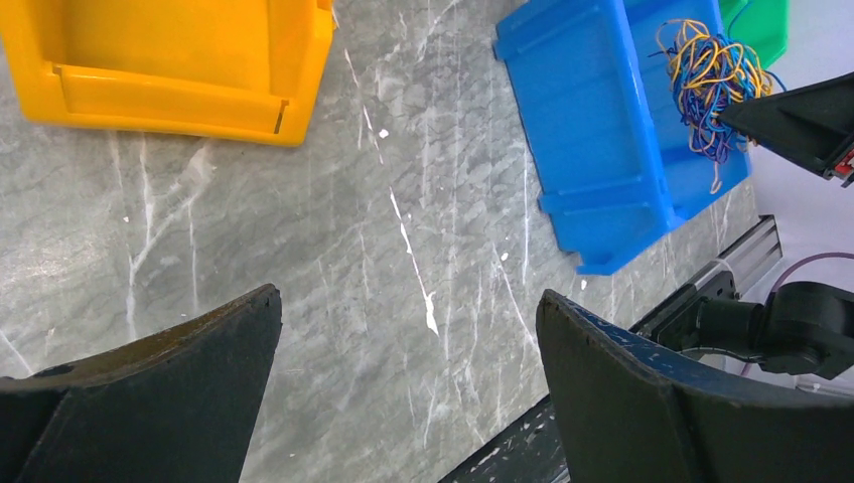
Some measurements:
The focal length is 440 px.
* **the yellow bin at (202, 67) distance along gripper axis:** 150 mm.
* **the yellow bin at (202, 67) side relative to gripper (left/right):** Left.
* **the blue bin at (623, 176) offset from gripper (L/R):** 149 mm to the right.
